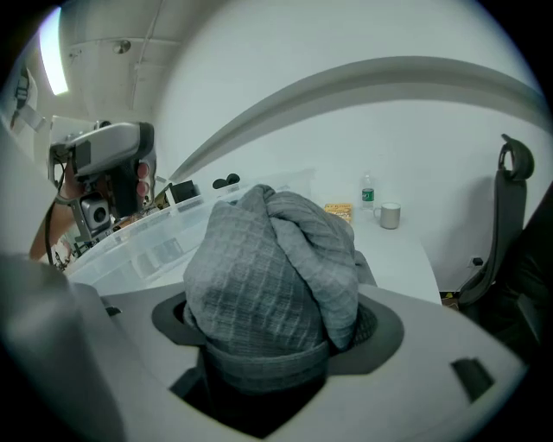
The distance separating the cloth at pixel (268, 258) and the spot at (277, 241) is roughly 0.5 inches.
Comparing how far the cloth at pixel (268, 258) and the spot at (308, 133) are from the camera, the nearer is the cloth at pixel (268, 258).
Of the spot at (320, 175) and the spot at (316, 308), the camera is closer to the spot at (316, 308).
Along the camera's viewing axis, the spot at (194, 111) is 37.3 inches out.
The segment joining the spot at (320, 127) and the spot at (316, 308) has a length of 33.1 inches.
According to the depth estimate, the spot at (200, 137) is 40.9 inches from the camera.
